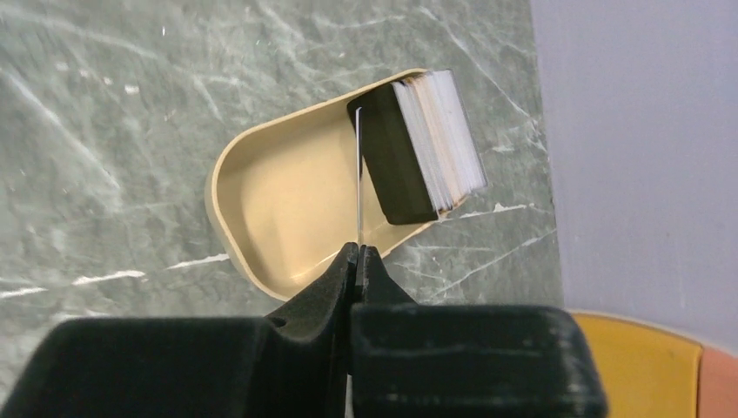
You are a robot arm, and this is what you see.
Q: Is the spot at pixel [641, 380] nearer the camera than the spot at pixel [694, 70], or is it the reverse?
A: spot at pixel [641, 380]
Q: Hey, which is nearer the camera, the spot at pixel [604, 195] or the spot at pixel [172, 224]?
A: spot at pixel [172, 224]
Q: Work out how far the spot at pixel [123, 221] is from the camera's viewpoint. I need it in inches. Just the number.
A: 8.0
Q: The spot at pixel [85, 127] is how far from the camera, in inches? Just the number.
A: 7.7
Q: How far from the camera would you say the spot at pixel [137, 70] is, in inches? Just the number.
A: 8.2
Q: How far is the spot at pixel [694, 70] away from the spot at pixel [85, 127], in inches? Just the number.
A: 17.1
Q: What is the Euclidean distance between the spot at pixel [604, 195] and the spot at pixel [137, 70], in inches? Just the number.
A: 15.9
